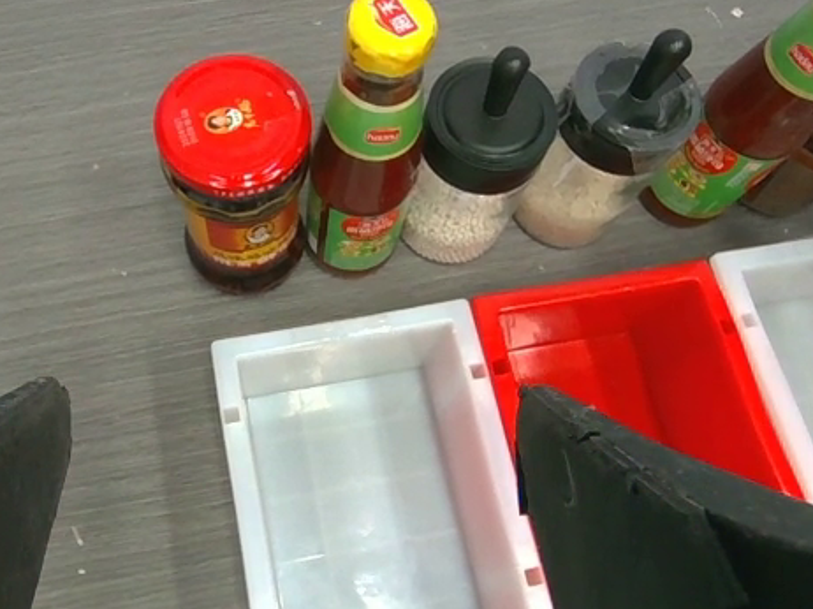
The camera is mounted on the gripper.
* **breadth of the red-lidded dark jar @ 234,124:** 58 mm
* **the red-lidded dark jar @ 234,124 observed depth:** 314 mm
